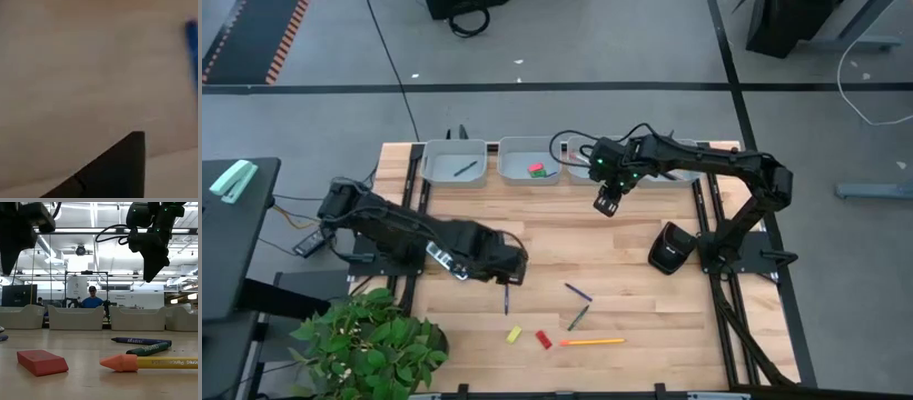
So how far away from us is the point at x=83, y=55 in this picture? A rough figure will do.
It's 20 cm away.

So how far away from us is the point at x=127, y=73 in this picture? A rough figure will do.
It's 21 cm away.

So how far away from us is the point at x=133, y=56 in this picture? A rough figure will do.
It's 20 cm away.

So how far away from us is the point at x=14, y=190 in this picture? A rough figure will do.
It's 25 cm away.

So how far away from us is the point at x=67, y=195 in this picture? A rough figure will do.
It's 7 cm away.

So how far away from us is the point at x=55, y=119 in this picture? A rough figure will do.
It's 22 cm away.

Along the viewing direction, how far away is the point at x=66, y=77? A rough figure will do.
Around 21 cm.

what's the real distance the point at x=83, y=55 to the point at x=133, y=56
A rough figure will do.
Close to 3 cm.

